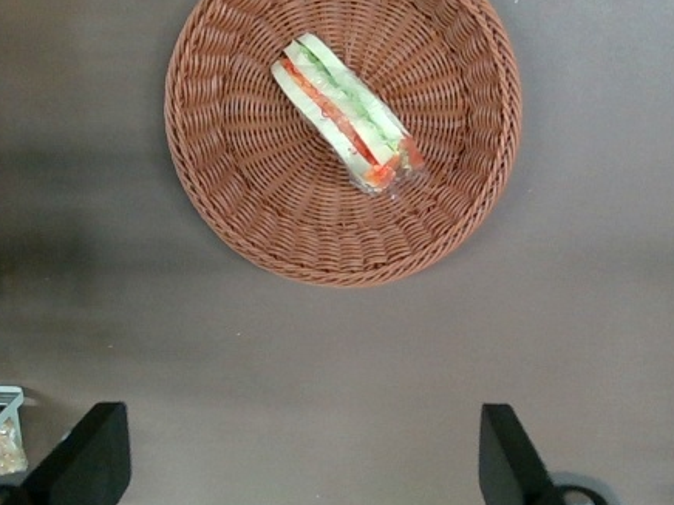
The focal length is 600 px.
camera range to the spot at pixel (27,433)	668 mm.
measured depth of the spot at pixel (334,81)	460 mm.
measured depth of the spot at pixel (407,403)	634 mm.
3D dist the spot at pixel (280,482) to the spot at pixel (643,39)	574 mm.
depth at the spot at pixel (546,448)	642 mm.
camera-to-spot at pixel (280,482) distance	674 mm.
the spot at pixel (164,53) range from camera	529 mm.
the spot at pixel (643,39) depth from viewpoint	502 mm.
